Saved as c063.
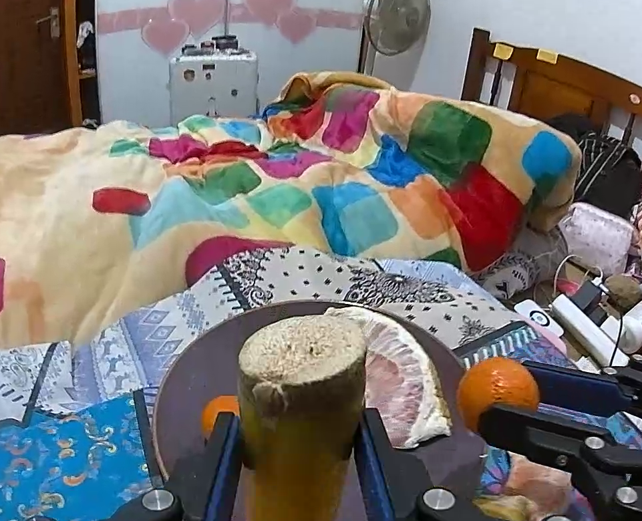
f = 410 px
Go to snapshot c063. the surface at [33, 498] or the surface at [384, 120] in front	the surface at [33, 498]
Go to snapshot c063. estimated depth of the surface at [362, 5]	75.8 in
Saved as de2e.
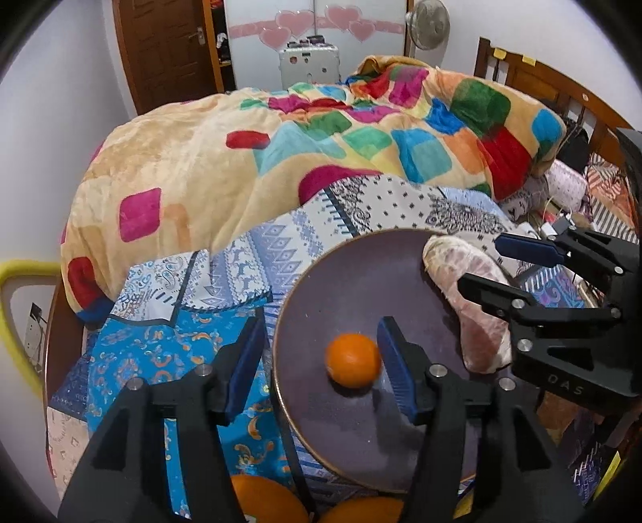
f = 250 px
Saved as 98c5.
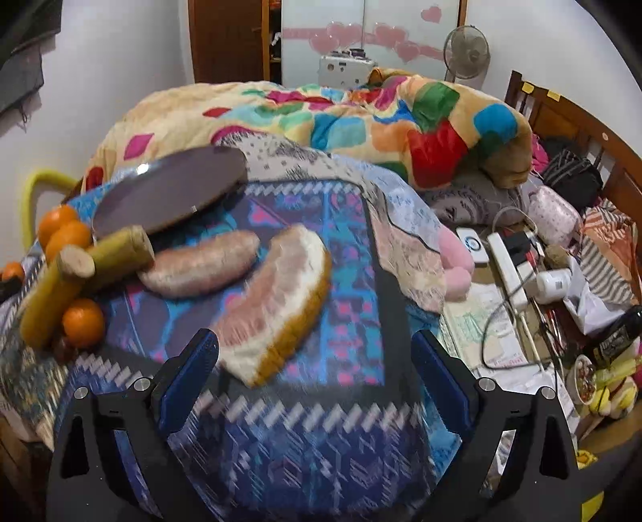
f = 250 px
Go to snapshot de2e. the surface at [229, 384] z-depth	2.8 in
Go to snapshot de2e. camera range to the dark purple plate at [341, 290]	7.0 in
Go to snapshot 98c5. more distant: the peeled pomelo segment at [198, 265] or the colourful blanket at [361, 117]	the colourful blanket
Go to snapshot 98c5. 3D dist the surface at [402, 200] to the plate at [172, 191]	14.7 in
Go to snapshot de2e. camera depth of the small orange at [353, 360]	5.0 in
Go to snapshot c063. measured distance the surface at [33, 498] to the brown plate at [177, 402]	4.3 in
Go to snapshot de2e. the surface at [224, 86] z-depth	53.7 in
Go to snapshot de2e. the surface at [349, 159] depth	14.4 in
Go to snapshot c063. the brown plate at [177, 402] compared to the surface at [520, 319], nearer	the brown plate at [177, 402]
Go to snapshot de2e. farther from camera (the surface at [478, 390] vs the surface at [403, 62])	the surface at [403, 62]
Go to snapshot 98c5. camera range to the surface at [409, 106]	21.3 in
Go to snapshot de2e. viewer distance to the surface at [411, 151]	16.0 in
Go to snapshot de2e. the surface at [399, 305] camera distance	6.7 in
